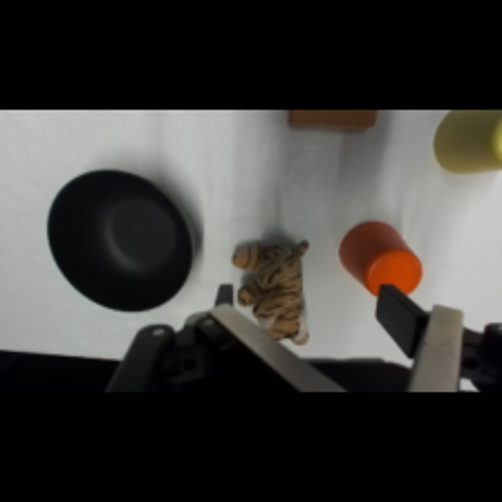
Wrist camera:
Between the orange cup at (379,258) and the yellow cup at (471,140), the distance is 13.8 cm.
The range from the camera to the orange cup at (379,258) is 27.2 cm.
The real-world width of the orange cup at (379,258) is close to 5.9 cm.
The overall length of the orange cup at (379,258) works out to 9.1 cm.
